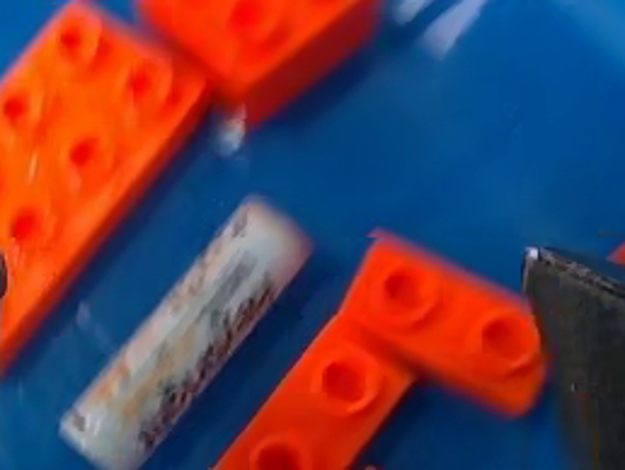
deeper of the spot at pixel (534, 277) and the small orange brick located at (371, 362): The small orange brick located at (371, 362).
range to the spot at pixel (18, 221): 15 centimeters.
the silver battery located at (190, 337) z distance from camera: 15 centimeters.
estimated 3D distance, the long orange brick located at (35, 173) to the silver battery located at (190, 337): 4 centimeters.
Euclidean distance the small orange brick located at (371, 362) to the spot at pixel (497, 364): 2 centimeters.
